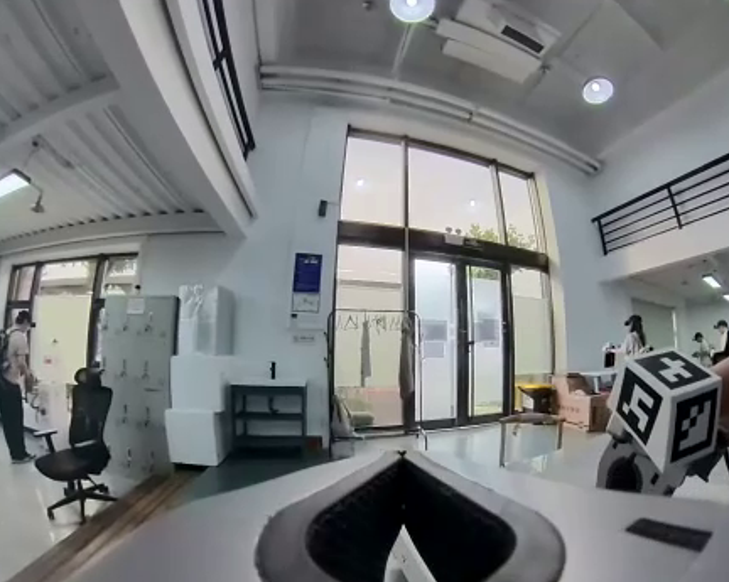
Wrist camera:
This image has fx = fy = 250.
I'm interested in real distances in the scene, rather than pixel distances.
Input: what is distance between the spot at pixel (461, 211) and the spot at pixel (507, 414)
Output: Close to 295 centimeters.
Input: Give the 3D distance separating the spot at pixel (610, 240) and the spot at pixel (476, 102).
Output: 333 centimeters
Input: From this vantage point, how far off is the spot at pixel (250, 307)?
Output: Around 257 centimeters.
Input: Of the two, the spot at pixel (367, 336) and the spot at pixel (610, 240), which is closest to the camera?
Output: The spot at pixel (367, 336) is closer to the camera.
